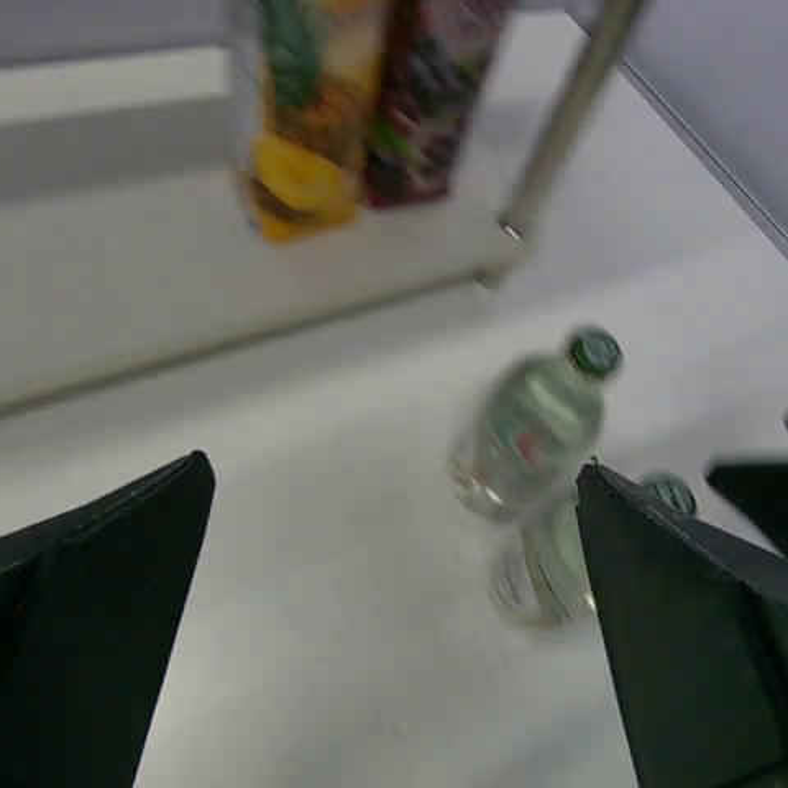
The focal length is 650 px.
Prompt: Grasp planning: width of the green cap at (x=593, y=348)?
Response: Looks like 1.0 in.

Prompt: Planning a pinch grasp on the shelved bottle at (x=531, y=434): how wide is it?
Response: roughly 2.4 in

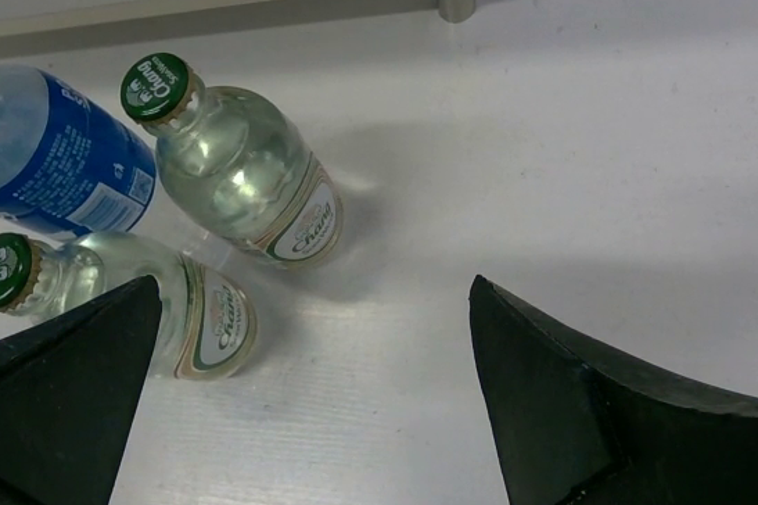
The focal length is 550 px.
Prompt: Grasp planning: width of the green-capped bottle at (x=239, y=167)?
Response: Looks like 2.3 in.

